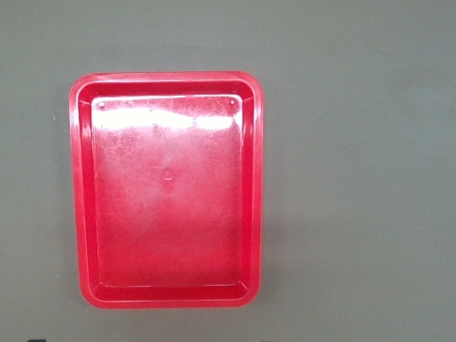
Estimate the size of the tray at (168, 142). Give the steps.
Physical size ≈ 33.3 cm
Edge pixels: (166, 73), (166, 306)
Apparent size = 306 − 73 = 233 px
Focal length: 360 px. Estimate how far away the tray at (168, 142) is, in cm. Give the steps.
Distance from the camera = focal length × physical size / apparent size = 360 × 33.3 / 233 = 51.5 cm
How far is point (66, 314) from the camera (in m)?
0.57
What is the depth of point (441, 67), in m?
0.52
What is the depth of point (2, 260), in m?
0.56
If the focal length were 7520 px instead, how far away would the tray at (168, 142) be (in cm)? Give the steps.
Distance from the camera = focal length × physical size / apparent size = 7520 × 33.3 / 233 = 1074.7 cm
